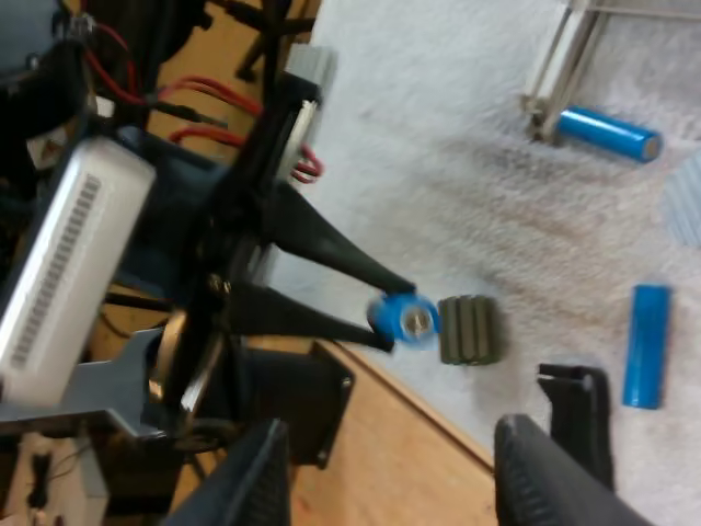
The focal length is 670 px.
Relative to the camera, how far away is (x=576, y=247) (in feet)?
1.341

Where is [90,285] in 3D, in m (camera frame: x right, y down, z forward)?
(-0.088, 0.004, 0.220)

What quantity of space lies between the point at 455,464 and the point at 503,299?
118mm

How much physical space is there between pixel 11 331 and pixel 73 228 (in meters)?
0.038

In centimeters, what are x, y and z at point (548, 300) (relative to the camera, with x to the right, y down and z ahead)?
(11.9, 1.7, 41.9)

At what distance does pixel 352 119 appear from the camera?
65.1 cm

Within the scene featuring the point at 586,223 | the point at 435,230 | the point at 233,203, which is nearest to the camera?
the point at 233,203

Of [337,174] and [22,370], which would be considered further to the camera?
[337,174]

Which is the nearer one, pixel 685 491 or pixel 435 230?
pixel 685 491

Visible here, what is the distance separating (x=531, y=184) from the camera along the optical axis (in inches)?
17.63

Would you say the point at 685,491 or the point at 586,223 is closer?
the point at 685,491

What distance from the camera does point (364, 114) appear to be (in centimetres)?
63.3

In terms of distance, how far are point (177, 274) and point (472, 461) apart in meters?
0.257

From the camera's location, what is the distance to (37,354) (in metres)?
0.216

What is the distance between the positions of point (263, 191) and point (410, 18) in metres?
0.378

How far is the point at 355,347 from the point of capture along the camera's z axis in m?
0.581

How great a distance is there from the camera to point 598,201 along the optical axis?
15.84 inches

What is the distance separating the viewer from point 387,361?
0.539 metres

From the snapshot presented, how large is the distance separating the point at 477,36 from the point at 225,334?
34.9 cm

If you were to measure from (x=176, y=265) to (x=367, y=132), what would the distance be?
376mm

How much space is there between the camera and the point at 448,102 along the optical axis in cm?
53.5

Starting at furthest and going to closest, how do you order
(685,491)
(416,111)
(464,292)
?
1. (416,111)
2. (464,292)
3. (685,491)

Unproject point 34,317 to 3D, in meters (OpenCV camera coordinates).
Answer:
(-0.103, 0.014, 0.214)
